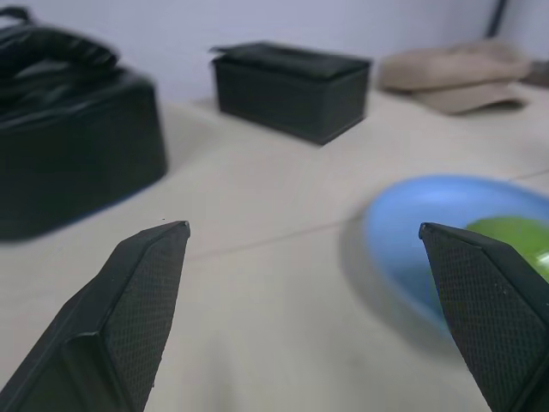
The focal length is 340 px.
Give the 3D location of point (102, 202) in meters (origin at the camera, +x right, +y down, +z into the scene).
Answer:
(-0.169, -0.004, 0.330)

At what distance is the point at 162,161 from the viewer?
36.8 centimetres

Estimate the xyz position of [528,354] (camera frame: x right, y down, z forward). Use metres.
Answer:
(0.045, 0.026, 0.060)

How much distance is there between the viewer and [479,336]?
0.241 feet

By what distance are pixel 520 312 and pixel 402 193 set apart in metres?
0.252

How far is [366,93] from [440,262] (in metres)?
0.431

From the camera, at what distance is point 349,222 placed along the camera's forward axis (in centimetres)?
30.0

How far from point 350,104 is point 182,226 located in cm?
40.1

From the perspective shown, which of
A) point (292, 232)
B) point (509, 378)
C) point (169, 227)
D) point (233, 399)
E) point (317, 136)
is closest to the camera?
point (509, 378)

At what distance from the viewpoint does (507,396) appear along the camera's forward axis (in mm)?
64

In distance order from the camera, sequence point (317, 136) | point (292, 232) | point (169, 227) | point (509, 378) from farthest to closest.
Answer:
point (317, 136), point (292, 232), point (169, 227), point (509, 378)

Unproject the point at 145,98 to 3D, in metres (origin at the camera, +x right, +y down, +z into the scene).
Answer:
(-0.124, -0.105, 0.324)

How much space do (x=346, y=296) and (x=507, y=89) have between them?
18.95 inches

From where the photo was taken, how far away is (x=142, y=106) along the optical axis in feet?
1.060

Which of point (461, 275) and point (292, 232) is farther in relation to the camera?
point (292, 232)

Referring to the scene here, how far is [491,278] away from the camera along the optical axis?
2.77 inches

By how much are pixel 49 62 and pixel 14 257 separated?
178 mm

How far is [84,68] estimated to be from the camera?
0.325 m

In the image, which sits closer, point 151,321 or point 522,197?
point 151,321

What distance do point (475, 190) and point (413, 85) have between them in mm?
290

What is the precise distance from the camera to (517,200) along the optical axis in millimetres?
297

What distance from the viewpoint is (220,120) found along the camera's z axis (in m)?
0.508
